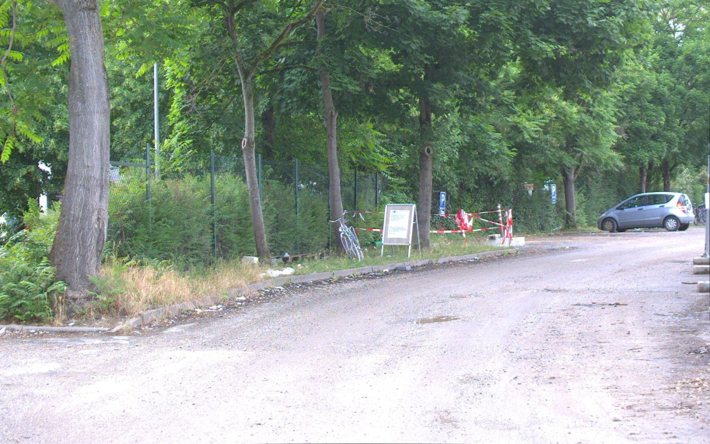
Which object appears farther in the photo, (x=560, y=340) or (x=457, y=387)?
(x=560, y=340)

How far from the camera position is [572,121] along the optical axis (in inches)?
1808

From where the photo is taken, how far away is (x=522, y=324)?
14.4m

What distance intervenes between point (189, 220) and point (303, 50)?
6.84m

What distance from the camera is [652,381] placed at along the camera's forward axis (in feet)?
33.5

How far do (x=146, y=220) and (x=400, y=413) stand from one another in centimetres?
919

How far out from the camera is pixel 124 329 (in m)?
13.7

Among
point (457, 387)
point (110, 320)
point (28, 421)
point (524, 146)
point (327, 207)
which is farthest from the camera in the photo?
point (524, 146)

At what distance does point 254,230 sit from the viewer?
2223 centimetres

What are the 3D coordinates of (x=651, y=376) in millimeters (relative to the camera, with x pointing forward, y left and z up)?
(10434, -2456, -1304)

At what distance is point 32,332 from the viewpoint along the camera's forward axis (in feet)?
44.8

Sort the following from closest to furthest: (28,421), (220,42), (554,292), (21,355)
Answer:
(28,421), (21,355), (554,292), (220,42)

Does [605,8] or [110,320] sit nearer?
[110,320]

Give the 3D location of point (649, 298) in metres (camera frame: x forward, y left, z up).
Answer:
(16.85, -3.94, -1.06)

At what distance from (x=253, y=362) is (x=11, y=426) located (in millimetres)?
3372

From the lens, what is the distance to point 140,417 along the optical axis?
28.8ft

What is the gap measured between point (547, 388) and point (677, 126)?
54.0 meters

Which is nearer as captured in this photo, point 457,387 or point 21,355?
point 457,387

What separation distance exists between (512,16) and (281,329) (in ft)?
41.1

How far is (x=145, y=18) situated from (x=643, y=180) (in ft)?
165

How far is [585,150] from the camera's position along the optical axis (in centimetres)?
5094

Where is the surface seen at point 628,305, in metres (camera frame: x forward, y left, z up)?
(15.87, -3.46, -1.10)

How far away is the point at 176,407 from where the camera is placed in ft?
30.3
